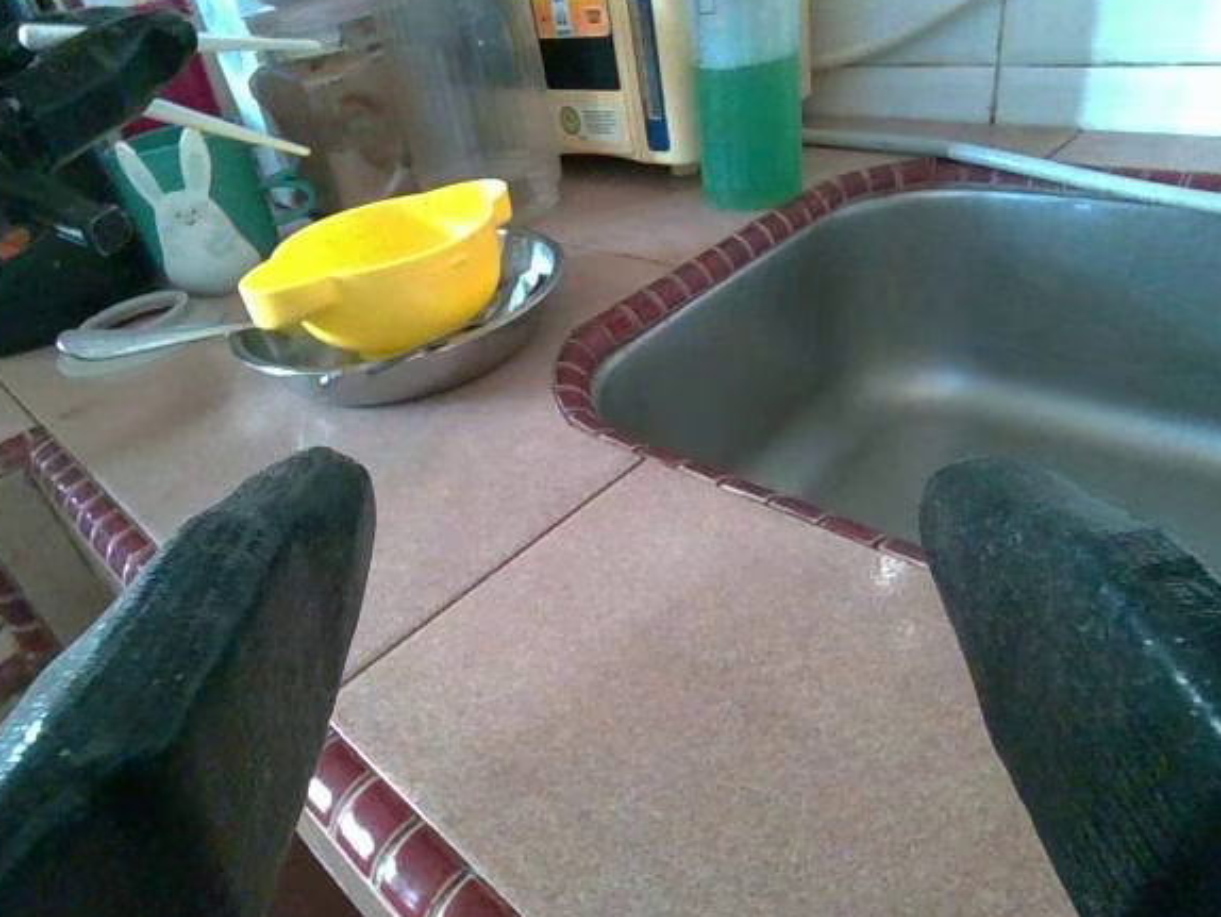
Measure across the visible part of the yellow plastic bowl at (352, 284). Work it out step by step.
Physical size ≈ 11.3 cm
Opposite edges: (248, 309), (499, 251)
Apparent size = √((499 − 248)² + (309 − 251)²) = 258 px
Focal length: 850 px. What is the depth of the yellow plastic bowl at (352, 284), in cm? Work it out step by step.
Distance from the camera = focal length × physical size / apparent size = 850 × 11.3 / 258 = 37.2 cm
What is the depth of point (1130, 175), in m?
0.46
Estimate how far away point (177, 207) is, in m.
0.51
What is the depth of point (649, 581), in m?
0.26
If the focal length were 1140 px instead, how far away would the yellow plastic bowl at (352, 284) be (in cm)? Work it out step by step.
Distance from the camera = focal length × physical size / apparent size = 1140 × 11.3 / 258 = 49.9 cm
